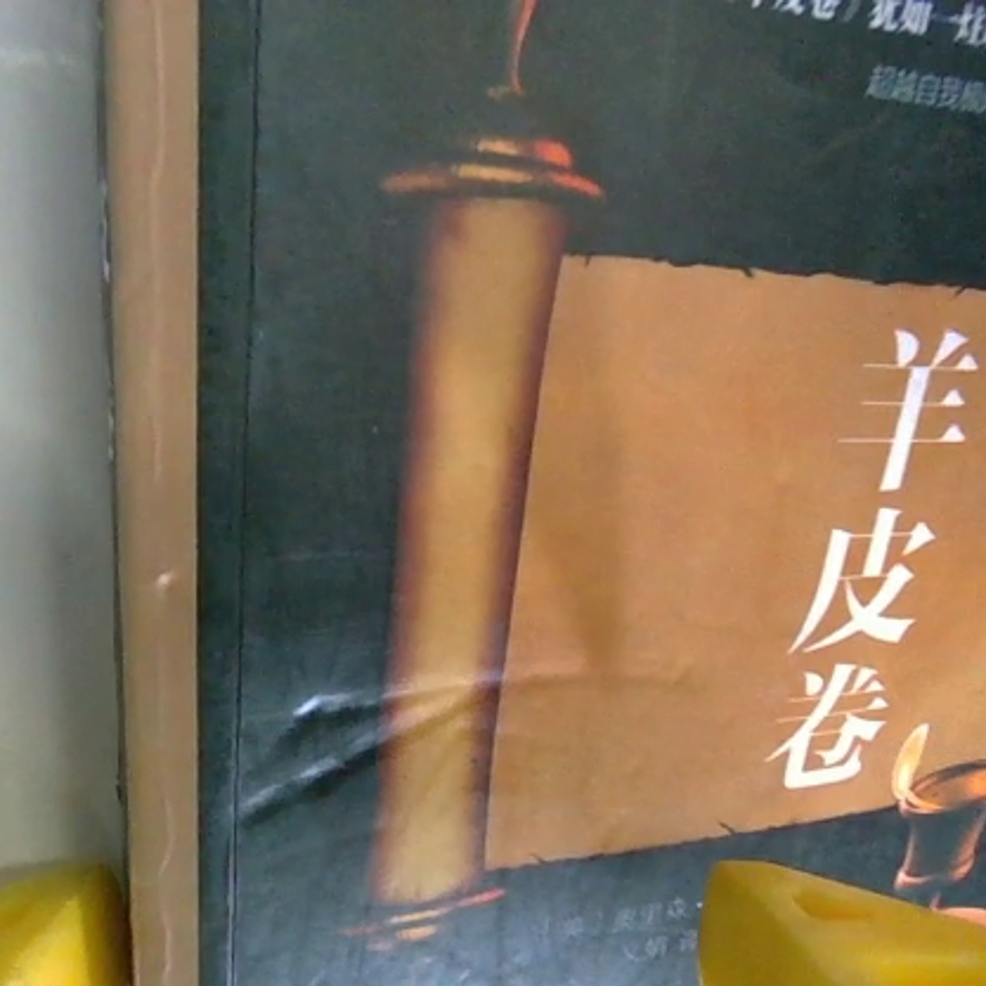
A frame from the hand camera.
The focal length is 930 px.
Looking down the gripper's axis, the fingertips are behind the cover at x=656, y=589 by 0.7 centimeters.
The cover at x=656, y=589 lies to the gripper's right.
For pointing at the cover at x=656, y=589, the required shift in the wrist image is up.
